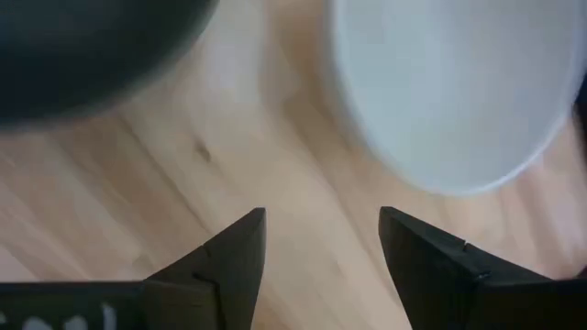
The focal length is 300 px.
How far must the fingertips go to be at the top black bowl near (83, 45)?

13.9 cm

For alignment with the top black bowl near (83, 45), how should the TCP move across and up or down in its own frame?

left: 11.2 cm / up: 6.0 cm

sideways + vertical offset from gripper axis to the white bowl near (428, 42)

right: 8.0 cm / up: 6.4 cm

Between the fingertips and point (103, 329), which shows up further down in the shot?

point (103, 329)

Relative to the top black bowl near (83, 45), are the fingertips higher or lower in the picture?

lower

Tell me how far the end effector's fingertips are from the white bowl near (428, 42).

15.9 cm

